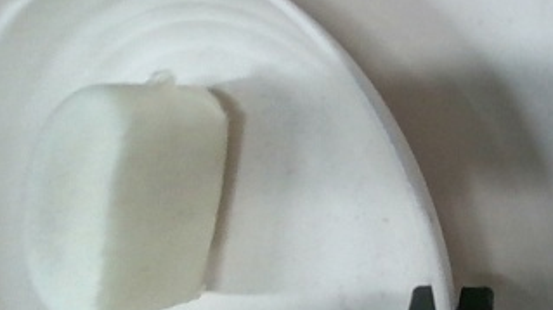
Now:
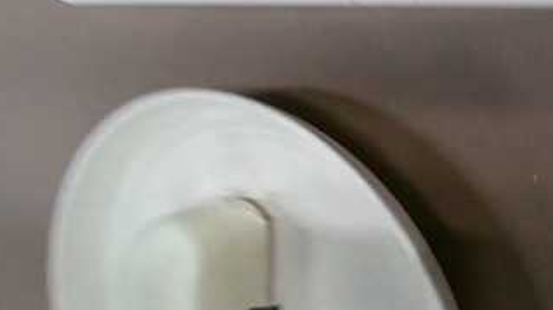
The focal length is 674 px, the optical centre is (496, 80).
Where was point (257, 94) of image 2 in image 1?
out of view
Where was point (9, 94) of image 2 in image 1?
out of view
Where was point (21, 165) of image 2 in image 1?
out of view
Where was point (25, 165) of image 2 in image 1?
out of view
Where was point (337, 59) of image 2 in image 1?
out of view
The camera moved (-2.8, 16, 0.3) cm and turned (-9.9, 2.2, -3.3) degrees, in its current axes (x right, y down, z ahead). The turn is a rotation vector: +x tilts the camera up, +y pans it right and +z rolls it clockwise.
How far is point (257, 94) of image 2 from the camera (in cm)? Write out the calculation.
Match in image 1: out of view, so can't triangulate
Depth ≈ 24.9 cm
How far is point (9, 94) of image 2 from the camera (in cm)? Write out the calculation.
Match in image 1: out of view, so can't triangulate
Depth ≈ 31.7 cm
